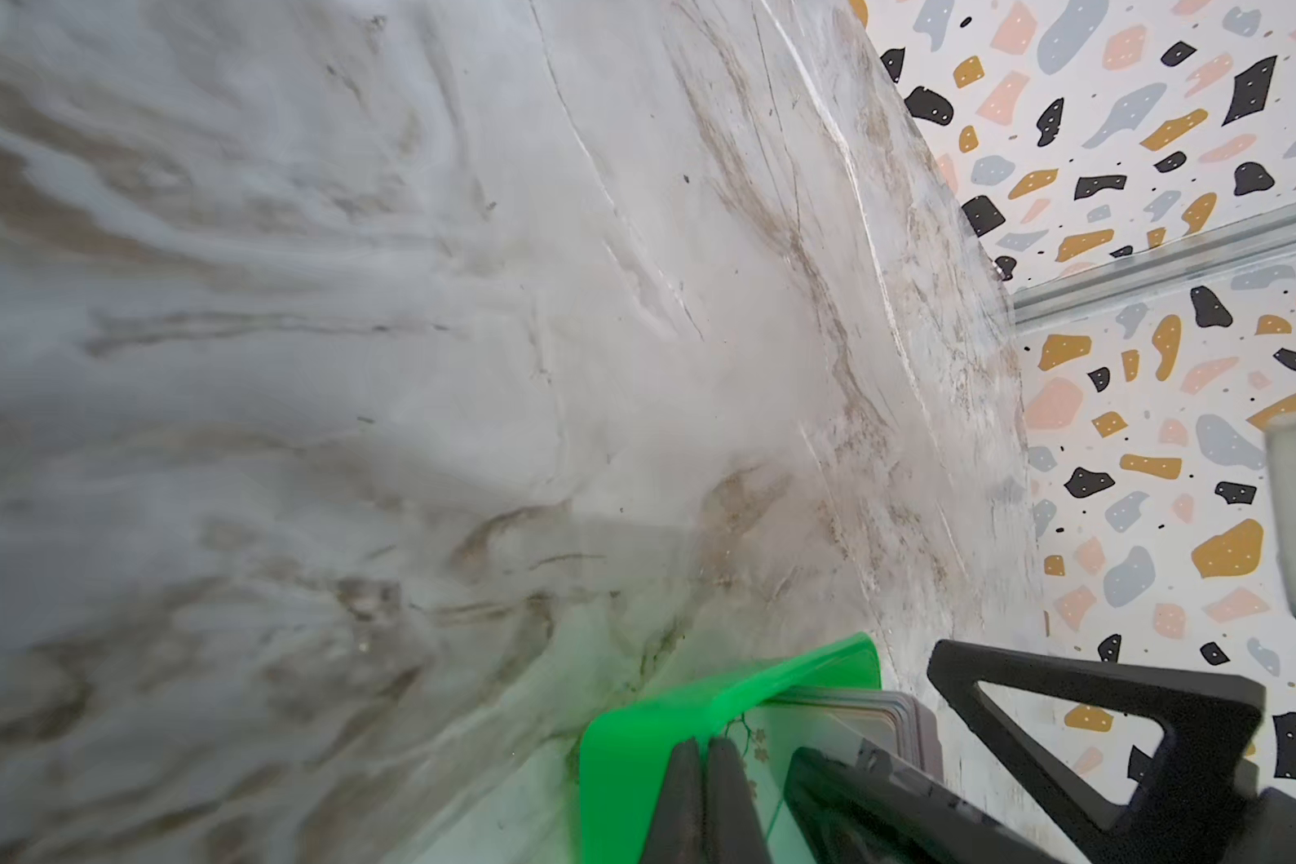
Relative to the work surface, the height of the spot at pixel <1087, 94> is 103 mm.
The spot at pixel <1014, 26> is 72 mm above the work surface.
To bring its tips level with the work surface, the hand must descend 45 mm.
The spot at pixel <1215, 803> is 111 mm above the work surface.
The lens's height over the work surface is 114 mm.
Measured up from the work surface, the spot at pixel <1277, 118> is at 211 mm.
